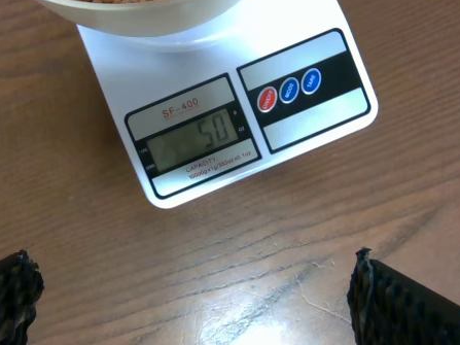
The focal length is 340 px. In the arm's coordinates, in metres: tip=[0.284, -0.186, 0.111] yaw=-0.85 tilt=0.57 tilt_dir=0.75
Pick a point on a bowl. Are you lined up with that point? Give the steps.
Bowl: pixel (161, 16)
Going straight down, the gripper lands at: (198, 233)
Gap right in the image ~ -0.014 m
Gap up in the image ~ 0.093 m
Image right, in the arm's axes = (cos(yaw), sin(yaw)) = (cos(-0.85), sin(-0.85)) = (0.660, -0.751)
Image up, in the arm's axes = (-sin(yaw), cos(yaw)) = (0.751, 0.660)
Move = gap right * image right + gap up * image up = -0.014 * (0.660, -0.751) + 0.093 * (0.751, 0.660) = (0.061, 0.072) m
Goal = tip + move = (0.284, -0.186) + (0.061, 0.072) = (0.345, -0.114) m
Length of the move = sqrt(0.061**2 + 0.072**2) = 0.094 m
Lined up (within 0.02 m)? 0.094 >= 0.02, so no
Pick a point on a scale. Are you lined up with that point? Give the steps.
Scale: pixel (234, 93)
Going straight down, the gripper lands at: (198, 233)
Gap right in the image ~ 0.021 m
Gap up in the image ~ 0.084 m
Image right, in the arm's axes = (cos(yaw), sin(yaw)) = (cos(-0.85), sin(-0.85)) = (0.660, -0.751)
Image up, in the arm's axes = (-sin(yaw), cos(yaw)) = (0.751, 0.660)
Move = gap right * image right + gap up * image up = 0.021 * (0.660, -0.751) + 0.084 * (0.751, 0.660) = (0.077, 0.040) m
Goal = tip + move = (0.284, -0.186) + (0.077, 0.040) = (0.361, -0.146) m
Length of the move = sqrt(0.077**2 + 0.040**2) = 0.087 m
Lined up (within 0.02 m)? 0.087 >= 0.02, so no
